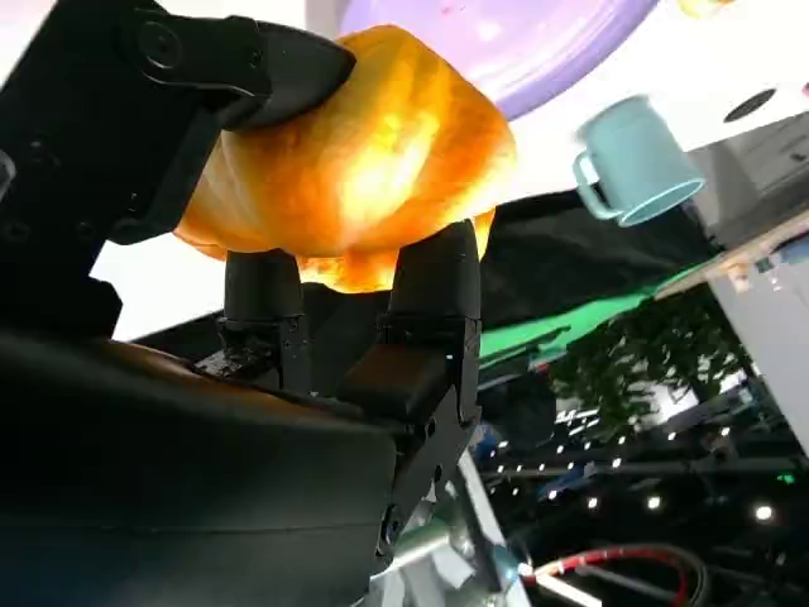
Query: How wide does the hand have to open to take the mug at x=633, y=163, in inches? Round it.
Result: 4 in.
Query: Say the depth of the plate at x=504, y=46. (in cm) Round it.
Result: 29 cm.
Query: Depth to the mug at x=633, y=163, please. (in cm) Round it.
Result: 43 cm.
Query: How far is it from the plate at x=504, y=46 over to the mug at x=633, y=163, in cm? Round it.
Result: 19 cm.
